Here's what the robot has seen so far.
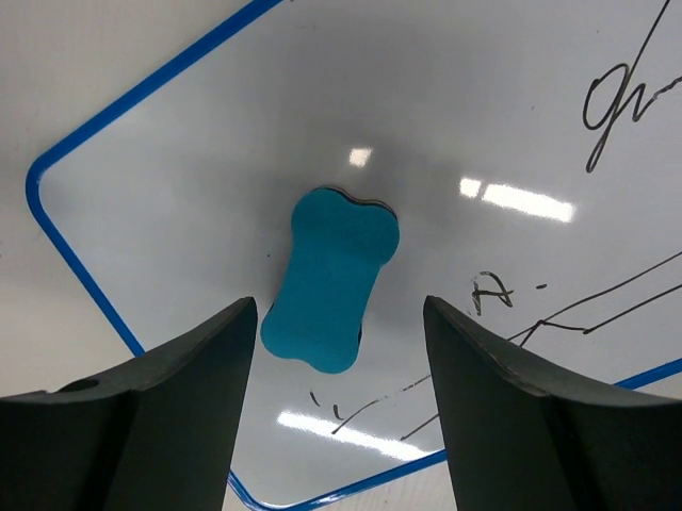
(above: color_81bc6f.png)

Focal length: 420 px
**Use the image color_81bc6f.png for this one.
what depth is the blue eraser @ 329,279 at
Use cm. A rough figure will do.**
17

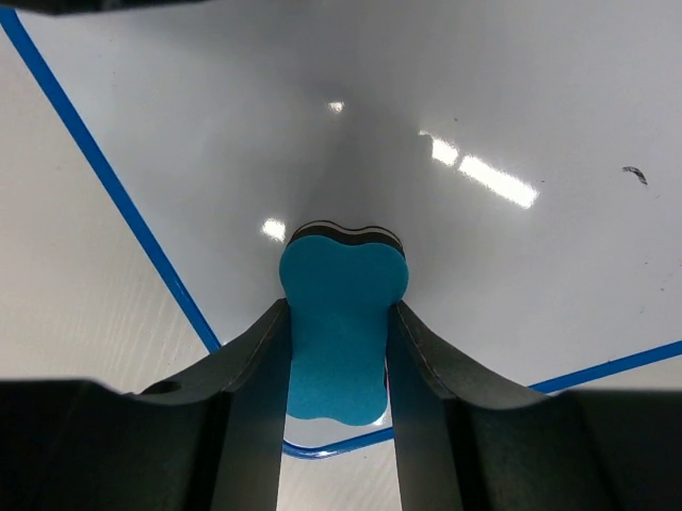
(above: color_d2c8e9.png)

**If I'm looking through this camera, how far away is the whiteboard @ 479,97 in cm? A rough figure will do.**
13

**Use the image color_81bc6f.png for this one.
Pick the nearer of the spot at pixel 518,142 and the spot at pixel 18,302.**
spot at pixel 518,142

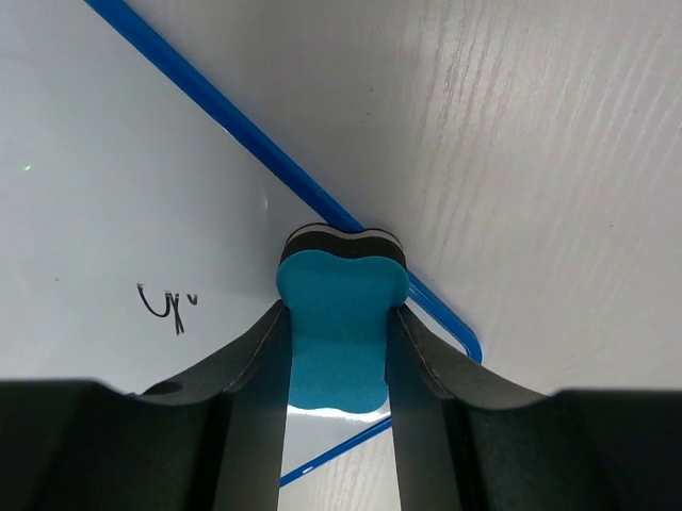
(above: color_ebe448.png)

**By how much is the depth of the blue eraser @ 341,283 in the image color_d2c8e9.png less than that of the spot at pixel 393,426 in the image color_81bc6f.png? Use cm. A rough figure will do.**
6

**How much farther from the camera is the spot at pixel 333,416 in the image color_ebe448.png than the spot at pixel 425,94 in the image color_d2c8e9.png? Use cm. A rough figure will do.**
6

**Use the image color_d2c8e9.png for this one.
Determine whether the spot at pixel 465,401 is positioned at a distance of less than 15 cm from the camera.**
Yes

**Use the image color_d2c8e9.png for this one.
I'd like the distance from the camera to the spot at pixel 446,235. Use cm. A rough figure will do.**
14

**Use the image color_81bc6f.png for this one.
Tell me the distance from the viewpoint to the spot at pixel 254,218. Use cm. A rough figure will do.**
18

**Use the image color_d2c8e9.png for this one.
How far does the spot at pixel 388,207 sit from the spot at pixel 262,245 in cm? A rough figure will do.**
5

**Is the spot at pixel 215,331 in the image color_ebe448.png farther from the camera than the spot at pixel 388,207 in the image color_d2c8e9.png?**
Yes

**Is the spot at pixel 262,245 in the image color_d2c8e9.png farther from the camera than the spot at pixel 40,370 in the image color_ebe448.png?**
No

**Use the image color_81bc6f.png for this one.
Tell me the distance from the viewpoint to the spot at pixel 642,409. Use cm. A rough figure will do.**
4

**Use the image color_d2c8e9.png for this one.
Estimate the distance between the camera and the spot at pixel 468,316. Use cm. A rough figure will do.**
16

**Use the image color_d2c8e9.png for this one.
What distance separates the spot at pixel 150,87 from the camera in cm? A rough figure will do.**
13

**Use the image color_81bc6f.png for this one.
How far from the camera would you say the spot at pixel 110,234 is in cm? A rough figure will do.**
19

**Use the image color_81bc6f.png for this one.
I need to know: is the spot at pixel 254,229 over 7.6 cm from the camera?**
Yes

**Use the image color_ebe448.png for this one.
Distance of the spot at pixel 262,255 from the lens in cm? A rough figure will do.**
14

